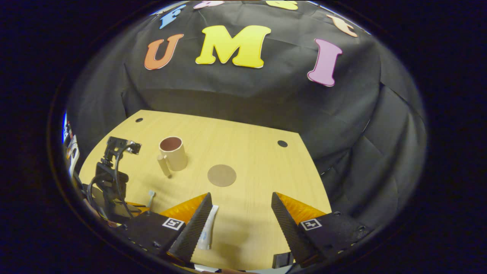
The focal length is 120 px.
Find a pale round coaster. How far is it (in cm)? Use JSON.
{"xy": [222, 174], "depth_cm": 37.0}
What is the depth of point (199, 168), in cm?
37.5
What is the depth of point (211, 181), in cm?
33.9
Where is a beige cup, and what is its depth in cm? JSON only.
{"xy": [173, 158], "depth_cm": 30.3}
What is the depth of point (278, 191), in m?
0.344
